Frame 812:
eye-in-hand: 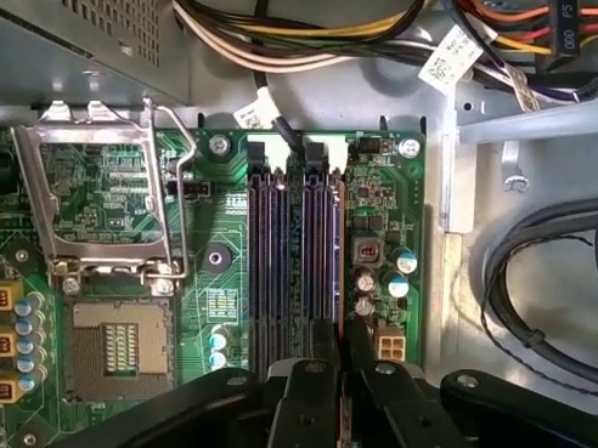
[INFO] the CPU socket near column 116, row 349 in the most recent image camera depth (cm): 19.0
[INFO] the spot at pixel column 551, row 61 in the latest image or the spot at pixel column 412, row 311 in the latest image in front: spot at pixel column 551, row 61 in the latest image
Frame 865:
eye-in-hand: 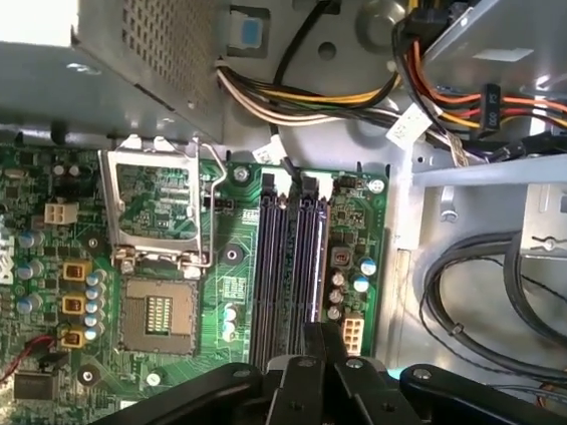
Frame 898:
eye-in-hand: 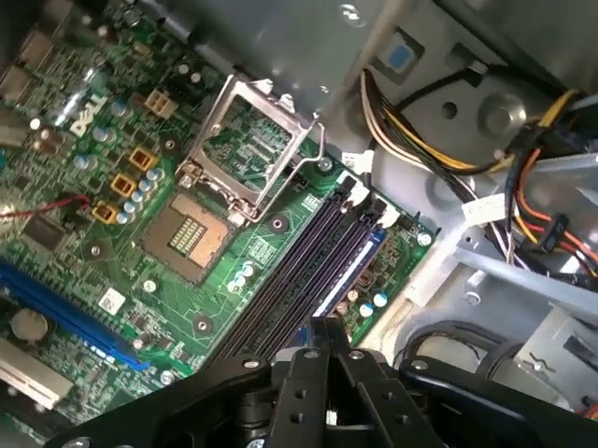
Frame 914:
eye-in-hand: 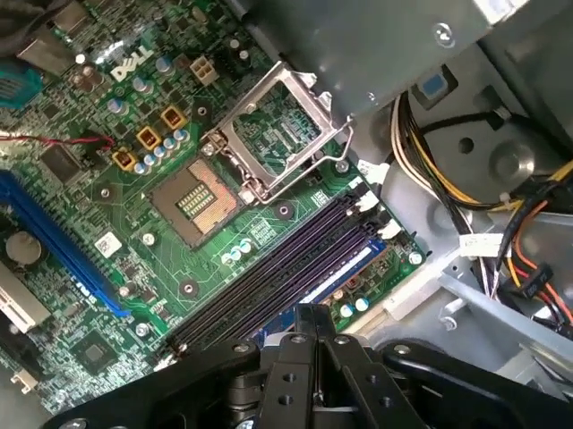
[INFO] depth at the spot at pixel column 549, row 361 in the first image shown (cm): 20.4
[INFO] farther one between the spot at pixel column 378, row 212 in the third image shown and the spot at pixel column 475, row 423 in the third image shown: spot at pixel column 378, row 212 in the third image shown
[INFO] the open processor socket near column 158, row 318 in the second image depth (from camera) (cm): 21.4
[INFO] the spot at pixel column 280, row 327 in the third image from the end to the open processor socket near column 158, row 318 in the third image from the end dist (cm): 6.7
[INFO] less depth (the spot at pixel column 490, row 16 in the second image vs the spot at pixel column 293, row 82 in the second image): spot at pixel column 490, row 16 in the second image
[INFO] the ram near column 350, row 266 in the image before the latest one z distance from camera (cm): 19.4
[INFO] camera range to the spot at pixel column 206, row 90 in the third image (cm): 20.3
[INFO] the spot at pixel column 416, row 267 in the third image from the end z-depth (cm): 22.8
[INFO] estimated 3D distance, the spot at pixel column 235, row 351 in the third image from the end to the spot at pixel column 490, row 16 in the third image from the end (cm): 19.0
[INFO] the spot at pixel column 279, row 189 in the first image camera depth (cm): 17.0
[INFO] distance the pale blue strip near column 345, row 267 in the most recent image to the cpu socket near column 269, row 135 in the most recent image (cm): 8.7
